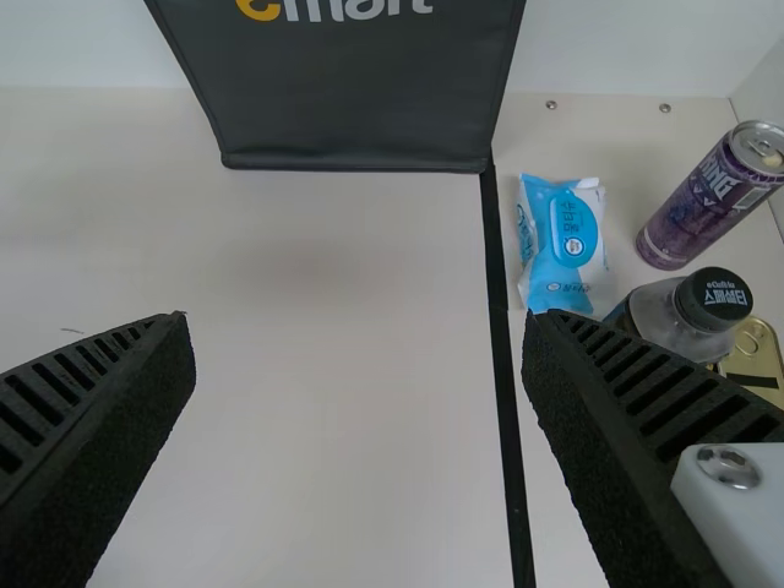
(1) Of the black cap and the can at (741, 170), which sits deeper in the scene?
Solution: The can, it's more distant.
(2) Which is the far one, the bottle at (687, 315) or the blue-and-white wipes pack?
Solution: It would be the blue-and-white wipes pack.
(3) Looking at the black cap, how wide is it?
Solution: That'd be about 0.041 m.
